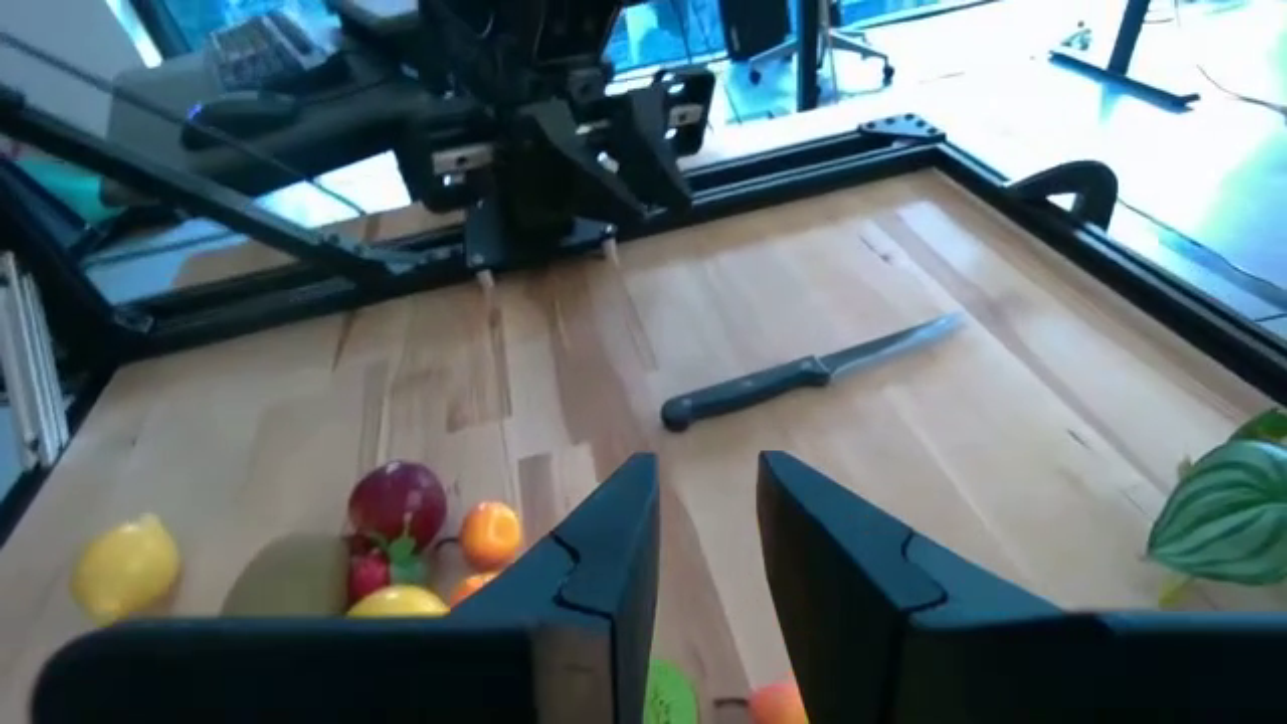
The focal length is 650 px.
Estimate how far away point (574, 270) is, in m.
0.54
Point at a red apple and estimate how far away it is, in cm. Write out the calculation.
Position in the image: (399, 495)
Edges: (350, 495), (445, 511)
Span in pixels = √((445 - 350)² + (511 - 495)²) = 96 px
Actual span ≈ 4.8 cm
Depth = focal length · actual span / span in pixels = 650 · 4.8 / 96 = 32.5 cm
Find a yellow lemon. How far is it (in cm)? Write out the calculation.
Position in the image: (127, 566)
Edges: (106, 534), (143, 608)
Span in pixels = √((143 - 106)² + (608 - 534)²) = 83 px
Actual span ≈ 4.2 cm
Depth = focal length · actual span / span in pixels = 650 · 4.2 / 83 = 32.9 cm
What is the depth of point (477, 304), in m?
0.53
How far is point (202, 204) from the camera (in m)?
0.47
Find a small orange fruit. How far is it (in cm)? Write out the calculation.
Position in the image: (489, 529)
Edges: (459, 535), (521, 535)
Span in pixels = 521 - 459 = 62 px
Actual span ≈ 3.1 cm
Depth = focal length · actual span / span in pixels = 650 · 3.1 / 62 = 32.5 cm
